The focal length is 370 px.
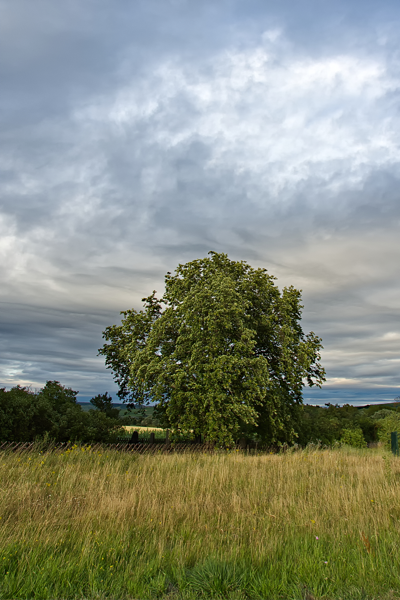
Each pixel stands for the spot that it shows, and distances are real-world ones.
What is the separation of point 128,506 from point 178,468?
4388 mm

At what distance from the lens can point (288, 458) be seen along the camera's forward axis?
12.2 metres

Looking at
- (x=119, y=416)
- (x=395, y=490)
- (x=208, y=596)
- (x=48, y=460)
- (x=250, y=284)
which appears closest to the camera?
(x=208, y=596)

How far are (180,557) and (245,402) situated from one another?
1510 cm

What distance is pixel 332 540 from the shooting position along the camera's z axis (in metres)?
5.18

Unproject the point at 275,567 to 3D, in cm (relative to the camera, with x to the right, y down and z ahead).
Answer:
(88, 310, 429)

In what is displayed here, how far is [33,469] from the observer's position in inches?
345

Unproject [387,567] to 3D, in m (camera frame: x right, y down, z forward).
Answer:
(2.18, 3.11, 4.30)

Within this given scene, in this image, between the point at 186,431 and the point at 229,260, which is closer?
the point at 186,431

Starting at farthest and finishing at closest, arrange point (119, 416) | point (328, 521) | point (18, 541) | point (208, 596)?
point (119, 416), point (328, 521), point (18, 541), point (208, 596)

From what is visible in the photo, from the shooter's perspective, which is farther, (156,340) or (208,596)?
(156,340)

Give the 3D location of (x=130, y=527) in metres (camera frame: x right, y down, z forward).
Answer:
(-1.05, 3.44, 5.60)

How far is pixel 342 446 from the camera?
738 inches

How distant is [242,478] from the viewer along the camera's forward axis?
8953mm

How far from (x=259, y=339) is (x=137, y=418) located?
15.0 meters

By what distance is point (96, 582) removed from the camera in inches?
156

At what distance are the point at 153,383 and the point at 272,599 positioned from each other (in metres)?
17.7

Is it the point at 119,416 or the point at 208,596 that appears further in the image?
the point at 119,416

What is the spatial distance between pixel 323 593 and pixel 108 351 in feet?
76.8

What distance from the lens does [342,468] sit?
33.8ft

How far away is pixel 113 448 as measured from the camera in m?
13.2

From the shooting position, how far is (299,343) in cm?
2209

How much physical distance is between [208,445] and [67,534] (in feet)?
40.3
